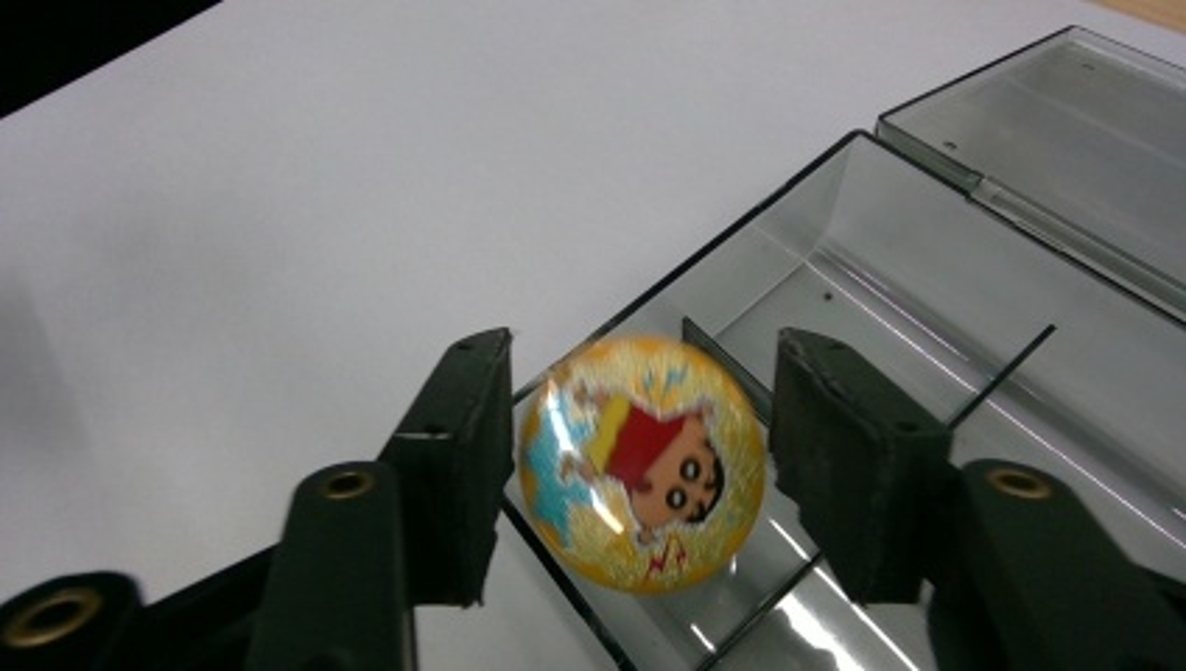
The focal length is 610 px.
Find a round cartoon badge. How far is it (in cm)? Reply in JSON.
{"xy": [639, 437], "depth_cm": 8.6}
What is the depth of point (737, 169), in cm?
20.8
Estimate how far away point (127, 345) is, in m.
0.207
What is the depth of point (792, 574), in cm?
14.1
